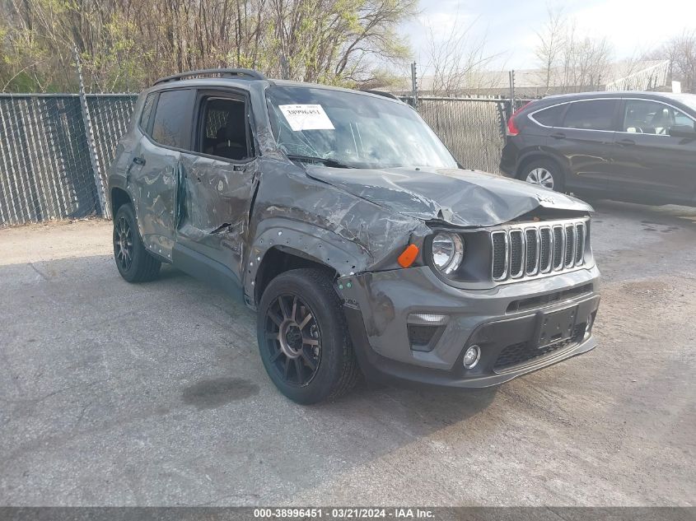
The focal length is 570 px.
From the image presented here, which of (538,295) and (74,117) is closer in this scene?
(538,295)

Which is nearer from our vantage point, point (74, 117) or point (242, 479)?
point (242, 479)

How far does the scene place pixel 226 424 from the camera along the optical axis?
10.3 ft

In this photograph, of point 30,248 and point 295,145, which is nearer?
point 295,145

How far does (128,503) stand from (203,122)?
2858 millimetres

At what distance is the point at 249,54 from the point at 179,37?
1434 millimetres

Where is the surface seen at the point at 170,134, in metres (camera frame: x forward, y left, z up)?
(4.71, 1.47, 1.04)

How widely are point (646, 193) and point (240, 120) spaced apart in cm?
649

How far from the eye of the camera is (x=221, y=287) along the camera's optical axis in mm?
4066

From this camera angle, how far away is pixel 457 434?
307 centimetres

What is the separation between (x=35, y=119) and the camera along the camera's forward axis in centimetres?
861

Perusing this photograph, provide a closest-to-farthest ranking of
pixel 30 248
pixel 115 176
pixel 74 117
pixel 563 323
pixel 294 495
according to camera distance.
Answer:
pixel 294 495, pixel 563 323, pixel 115 176, pixel 30 248, pixel 74 117

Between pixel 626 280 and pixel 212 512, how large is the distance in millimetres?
4970

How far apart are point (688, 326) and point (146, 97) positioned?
5165 millimetres

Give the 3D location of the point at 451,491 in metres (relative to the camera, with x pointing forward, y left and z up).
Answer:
(2.58, -0.47, -1.05)

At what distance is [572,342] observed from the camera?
10.9ft

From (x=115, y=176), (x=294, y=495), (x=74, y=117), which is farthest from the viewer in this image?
(x=74, y=117)

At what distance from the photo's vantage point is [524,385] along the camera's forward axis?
364cm

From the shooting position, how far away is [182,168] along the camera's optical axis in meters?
4.34

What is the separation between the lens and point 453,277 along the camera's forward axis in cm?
280

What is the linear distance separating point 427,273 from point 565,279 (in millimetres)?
918

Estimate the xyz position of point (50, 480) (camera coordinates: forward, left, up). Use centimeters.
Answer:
(262, 137, -101)

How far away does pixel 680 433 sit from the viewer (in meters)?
3.10
